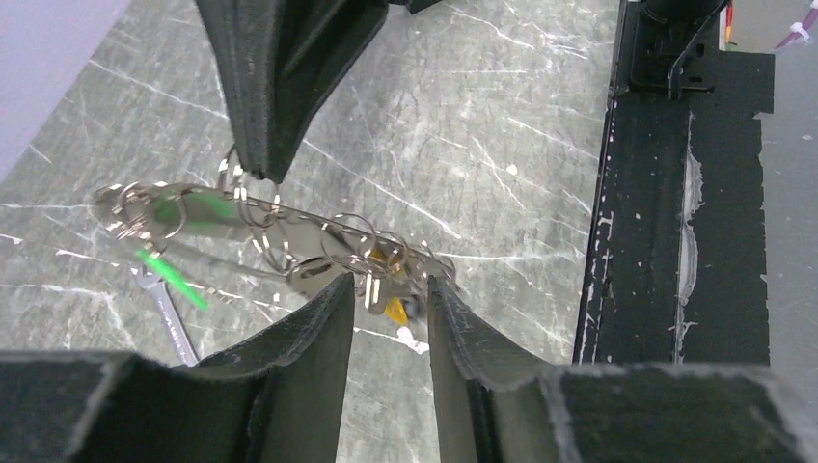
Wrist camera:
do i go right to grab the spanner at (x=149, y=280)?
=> No
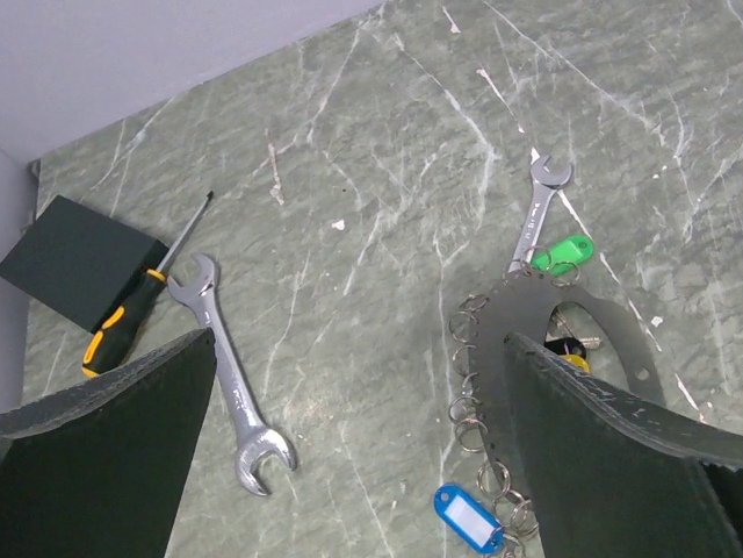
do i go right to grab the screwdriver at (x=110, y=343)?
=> No
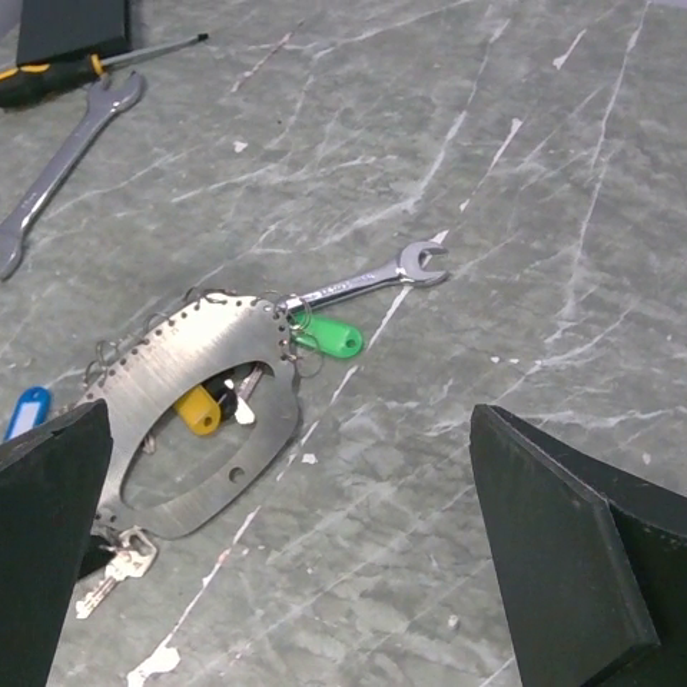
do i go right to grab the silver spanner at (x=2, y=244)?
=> No
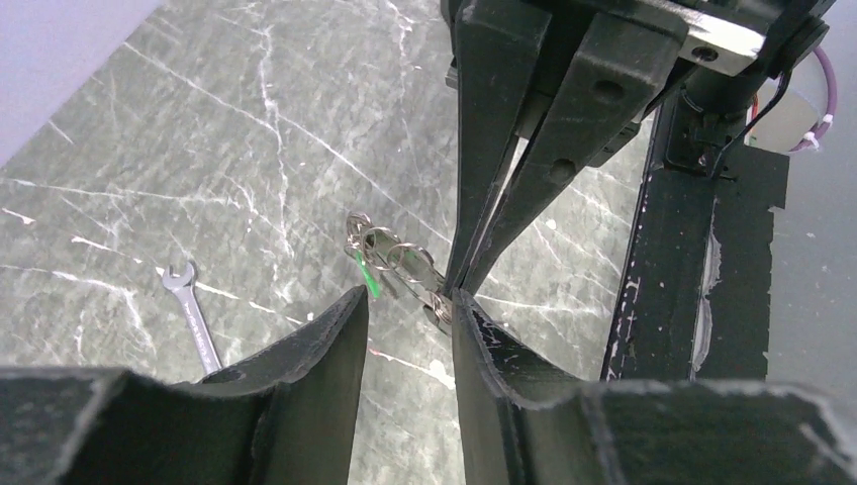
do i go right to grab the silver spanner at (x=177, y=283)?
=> No
